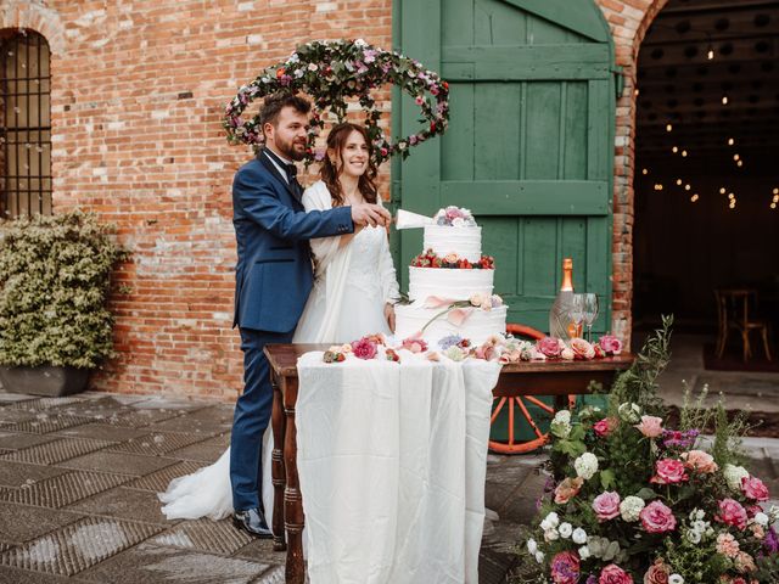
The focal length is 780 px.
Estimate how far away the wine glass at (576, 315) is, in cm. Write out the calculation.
Endpoints: (577, 293), (575, 338)
Physical size ≈ 18.8 cm
Apparent size = √((577 − 575)² + (338 − 293)²) = 45 px
Depth = focal length × physical size ÷ apparent size = 780 × 18.8 ÷ 45 = 325.9 cm
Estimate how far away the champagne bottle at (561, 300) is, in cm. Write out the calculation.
Endpoints: (565, 257), (558, 338)
Physical size ≈ 34.6 cm
Apparent size = √((565 − 558)² + (338 − 257)²) = 81 px
Depth = focal length × physical size ÷ apparent size = 780 × 34.6 ÷ 81 = 333.2 cm
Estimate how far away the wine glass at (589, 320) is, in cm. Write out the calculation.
Endpoints: (590, 292), (590, 341)
Physical size ≈ 20.5 cm
Apparent size = 341 − 292 = 49 px
Depth = focal length × physical size ÷ apparent size = 780 × 20.5 ÷ 49 = 326.3 cm
